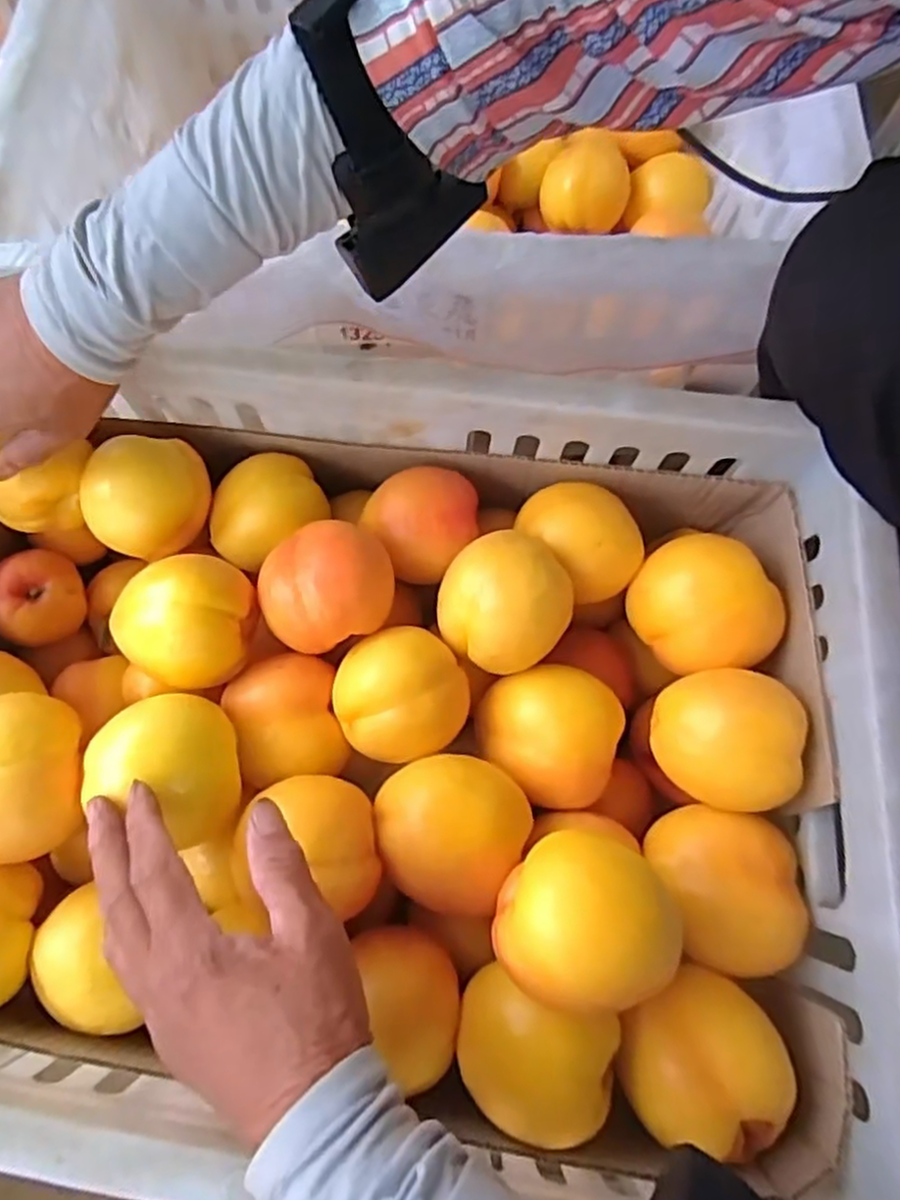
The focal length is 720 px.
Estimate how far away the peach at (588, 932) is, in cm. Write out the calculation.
Edges: (492, 923), (682, 923)
Real span ≈ 7.8 cm
Apparent span = 682 - 492 = 190 px
Distance from the camera = focal length × real span / apparent span = 720 × 7.8 / 190 = 29.6 cm
